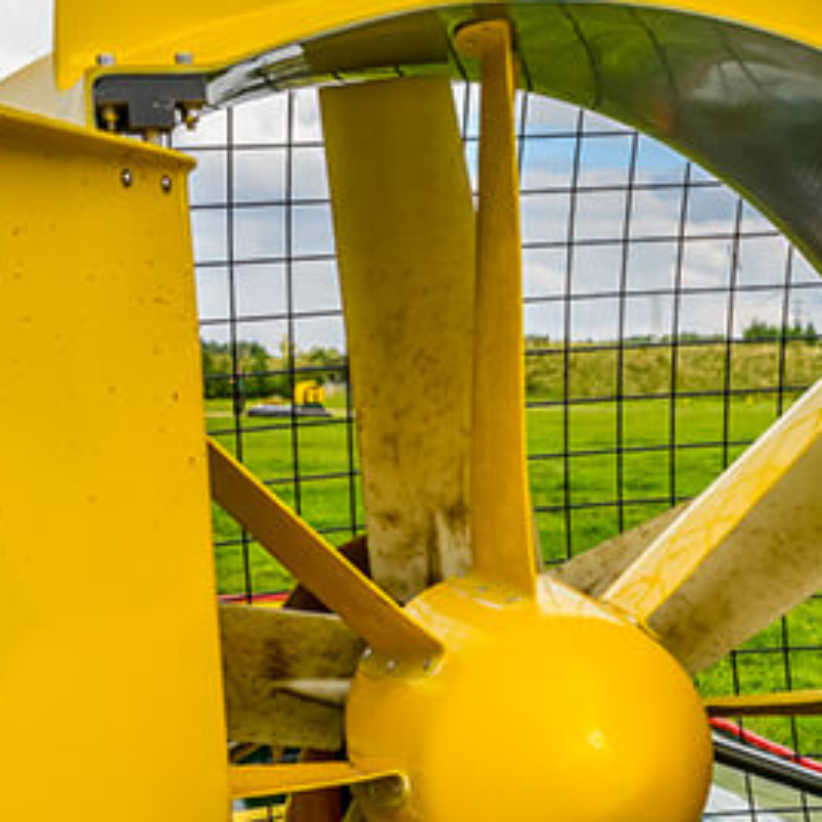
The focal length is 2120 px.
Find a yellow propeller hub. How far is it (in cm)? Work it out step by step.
Location: (532, 746)
Edge pixels: (357, 676), (700, 814)
Size in the image = √((700 - 357)² + (814 - 676)²) = 370 px
True size ≈ 21.1 cm
Distance = focal length × true size / size in the image = 2120 × 21.1 / 370 = 120.9 cm
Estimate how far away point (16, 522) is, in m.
1.02
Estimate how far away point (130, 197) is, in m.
1.08
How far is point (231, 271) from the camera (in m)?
1.70
